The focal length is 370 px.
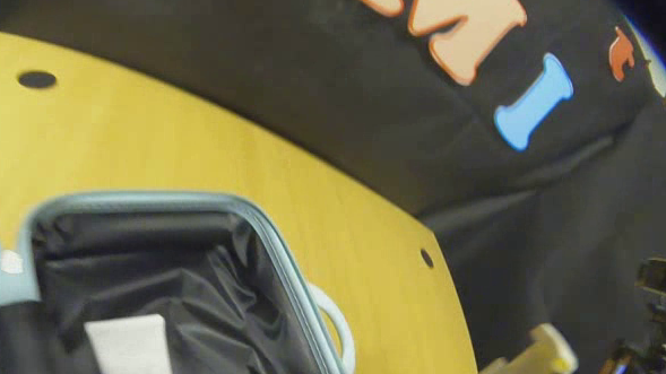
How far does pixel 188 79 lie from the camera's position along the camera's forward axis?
0.52 meters

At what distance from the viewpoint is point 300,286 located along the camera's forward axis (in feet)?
1.01

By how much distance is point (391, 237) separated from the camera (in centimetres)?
73.4

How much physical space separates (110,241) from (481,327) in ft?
3.08

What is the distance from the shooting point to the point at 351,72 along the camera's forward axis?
1.882 ft

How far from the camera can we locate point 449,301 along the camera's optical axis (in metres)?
0.80

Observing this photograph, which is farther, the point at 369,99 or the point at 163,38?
the point at 369,99

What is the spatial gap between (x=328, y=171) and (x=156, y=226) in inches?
19.09

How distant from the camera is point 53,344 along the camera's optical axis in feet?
0.43

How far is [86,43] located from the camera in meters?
0.42

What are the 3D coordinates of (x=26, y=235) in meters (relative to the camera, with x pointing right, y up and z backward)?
(-0.175, -0.025, -0.153)

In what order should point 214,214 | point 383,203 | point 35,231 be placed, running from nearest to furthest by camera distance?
point 35,231, point 214,214, point 383,203

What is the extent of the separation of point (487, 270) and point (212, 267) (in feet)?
2.91

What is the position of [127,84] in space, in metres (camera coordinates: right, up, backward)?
(-0.287, 0.194, -0.469)

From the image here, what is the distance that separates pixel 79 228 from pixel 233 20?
1.330ft

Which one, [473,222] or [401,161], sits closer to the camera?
[401,161]

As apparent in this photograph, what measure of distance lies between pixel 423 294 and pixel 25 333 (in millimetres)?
680

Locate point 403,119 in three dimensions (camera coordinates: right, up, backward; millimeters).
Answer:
(139, 145, -669)

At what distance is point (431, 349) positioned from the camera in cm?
57.8

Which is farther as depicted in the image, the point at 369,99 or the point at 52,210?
the point at 369,99

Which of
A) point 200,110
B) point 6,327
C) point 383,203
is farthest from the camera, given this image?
point 383,203

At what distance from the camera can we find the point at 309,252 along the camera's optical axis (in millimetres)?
479

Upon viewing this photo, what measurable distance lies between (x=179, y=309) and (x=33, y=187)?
19.0 centimetres
